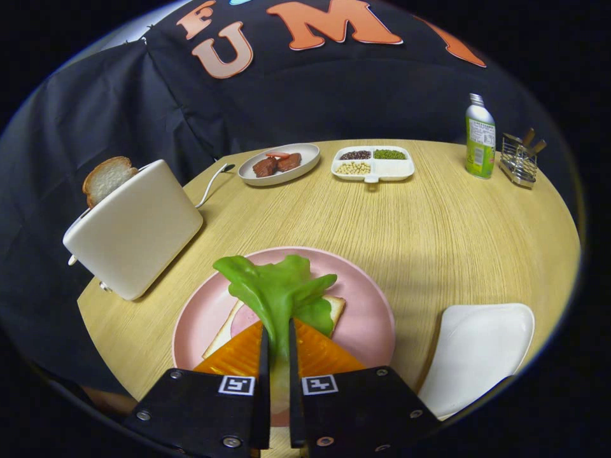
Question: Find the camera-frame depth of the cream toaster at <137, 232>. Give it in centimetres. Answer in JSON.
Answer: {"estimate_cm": 23.0}

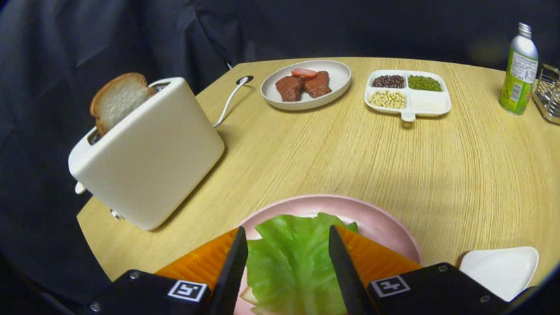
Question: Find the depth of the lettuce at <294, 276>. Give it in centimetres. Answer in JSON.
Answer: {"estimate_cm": 17.4}

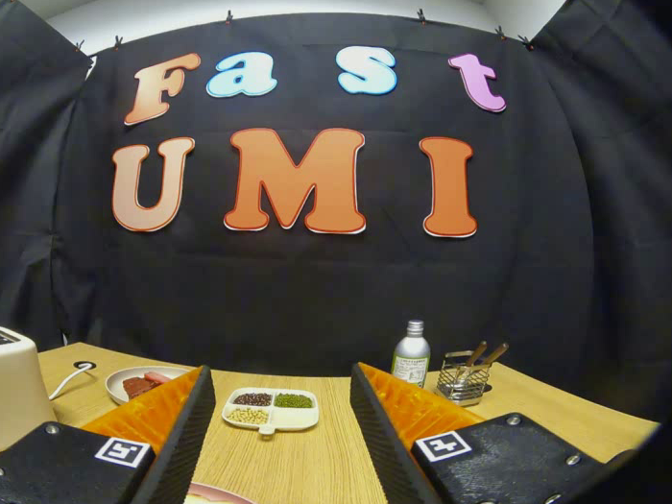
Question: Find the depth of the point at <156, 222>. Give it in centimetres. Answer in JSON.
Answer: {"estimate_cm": 80.5}

